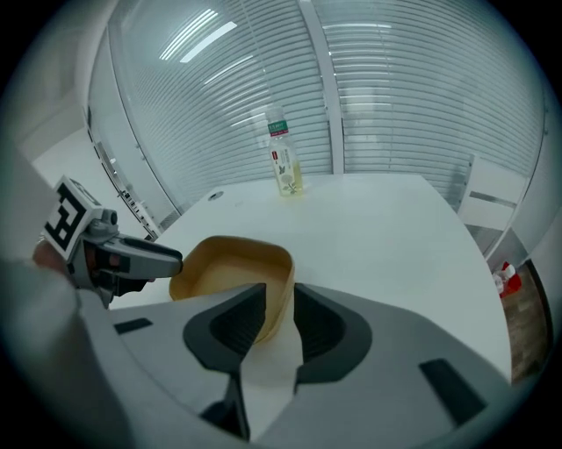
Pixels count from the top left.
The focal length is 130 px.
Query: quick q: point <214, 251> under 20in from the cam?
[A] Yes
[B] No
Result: [A]
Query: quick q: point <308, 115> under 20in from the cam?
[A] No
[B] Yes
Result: [B]
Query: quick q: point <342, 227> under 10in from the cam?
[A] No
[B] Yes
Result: [B]
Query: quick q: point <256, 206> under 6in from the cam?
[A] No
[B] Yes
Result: [A]
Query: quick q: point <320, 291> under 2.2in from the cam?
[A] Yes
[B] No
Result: [B]
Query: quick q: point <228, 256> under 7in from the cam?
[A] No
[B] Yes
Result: [A]
